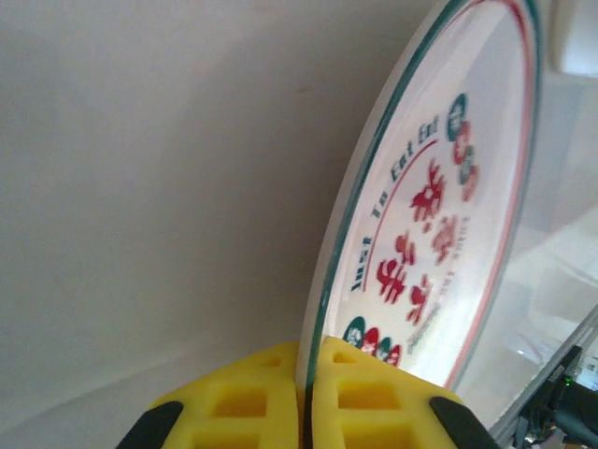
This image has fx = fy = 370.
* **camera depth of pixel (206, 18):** 7.9 cm
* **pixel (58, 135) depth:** 6.7 cm
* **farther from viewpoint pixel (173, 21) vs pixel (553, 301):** pixel (553, 301)
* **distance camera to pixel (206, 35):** 7.9 cm
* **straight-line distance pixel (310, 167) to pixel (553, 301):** 36.5 cm
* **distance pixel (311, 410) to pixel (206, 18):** 8.1 cm
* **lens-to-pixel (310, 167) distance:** 10.9 cm
